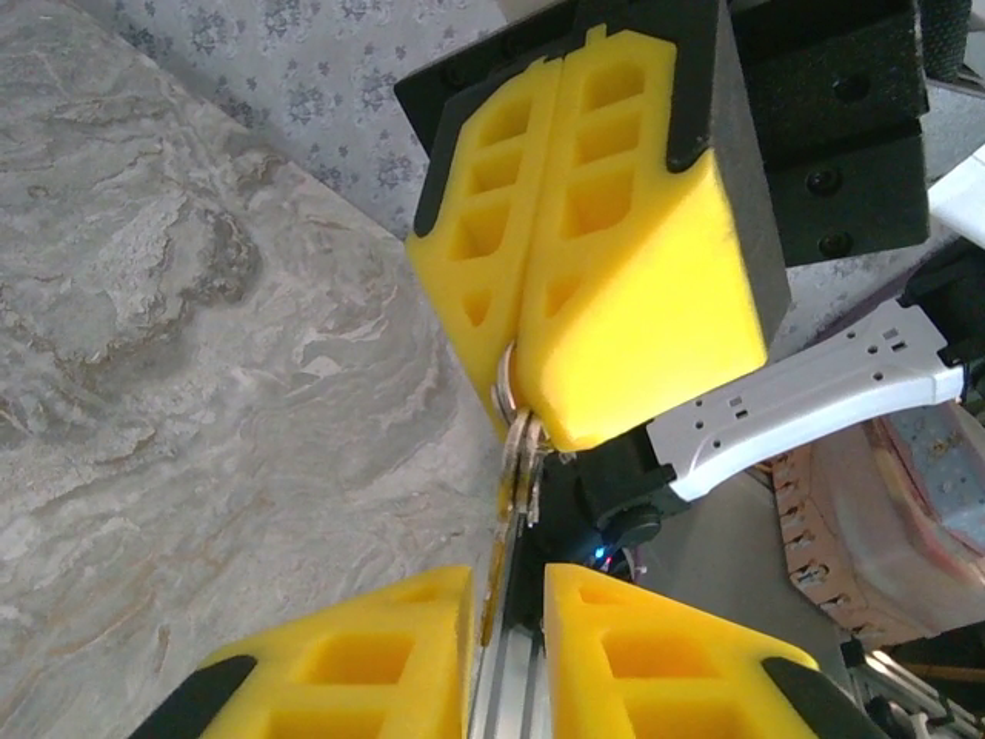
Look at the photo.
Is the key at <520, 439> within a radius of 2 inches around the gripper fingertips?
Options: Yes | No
Yes
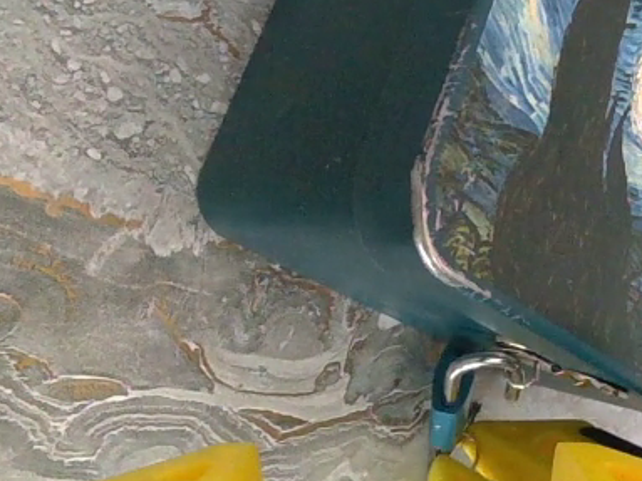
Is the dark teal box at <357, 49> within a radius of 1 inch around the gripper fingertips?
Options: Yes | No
No
